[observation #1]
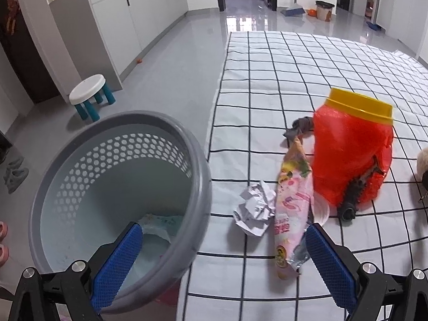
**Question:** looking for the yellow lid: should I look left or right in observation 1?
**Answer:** right

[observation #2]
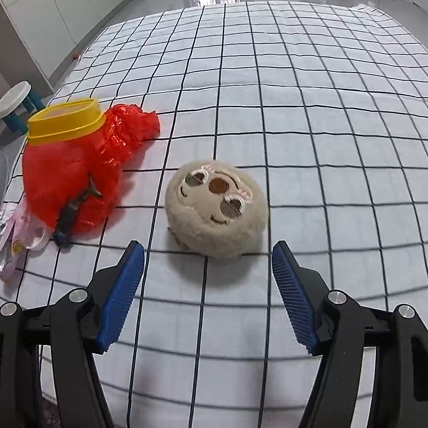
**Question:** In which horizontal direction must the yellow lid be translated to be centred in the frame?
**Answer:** right

